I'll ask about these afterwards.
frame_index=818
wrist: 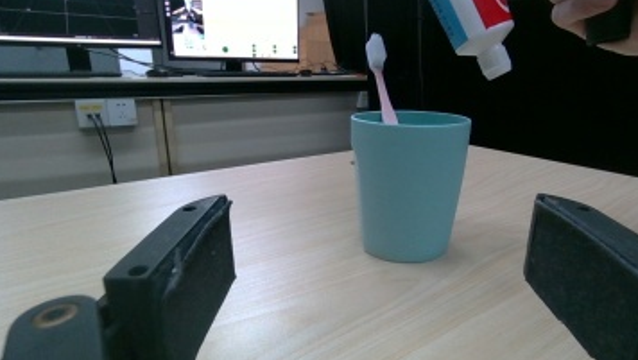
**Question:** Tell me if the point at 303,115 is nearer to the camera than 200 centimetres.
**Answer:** yes

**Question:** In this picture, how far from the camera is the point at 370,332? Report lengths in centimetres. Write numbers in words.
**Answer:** twenty-one centimetres

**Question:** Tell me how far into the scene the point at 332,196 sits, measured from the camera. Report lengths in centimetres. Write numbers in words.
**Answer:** forty-three centimetres

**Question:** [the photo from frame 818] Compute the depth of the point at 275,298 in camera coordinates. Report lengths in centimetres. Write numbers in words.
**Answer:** twenty-four centimetres

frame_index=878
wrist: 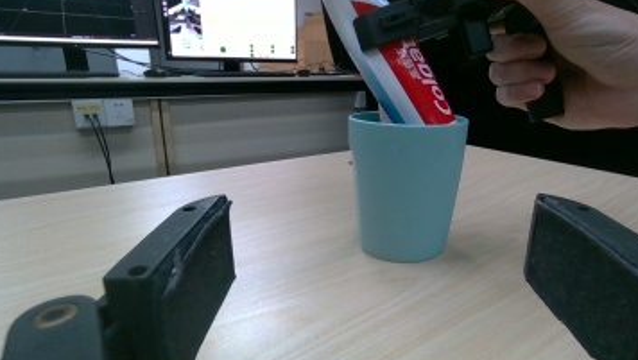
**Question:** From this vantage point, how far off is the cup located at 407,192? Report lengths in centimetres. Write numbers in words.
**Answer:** twenty-six centimetres

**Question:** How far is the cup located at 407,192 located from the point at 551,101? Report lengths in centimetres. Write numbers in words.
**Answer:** eleven centimetres

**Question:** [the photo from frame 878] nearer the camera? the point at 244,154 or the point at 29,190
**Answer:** the point at 29,190

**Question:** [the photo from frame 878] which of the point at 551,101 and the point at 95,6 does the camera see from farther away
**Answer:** the point at 95,6

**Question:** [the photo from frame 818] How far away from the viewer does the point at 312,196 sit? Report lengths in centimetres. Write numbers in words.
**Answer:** forty-three centimetres

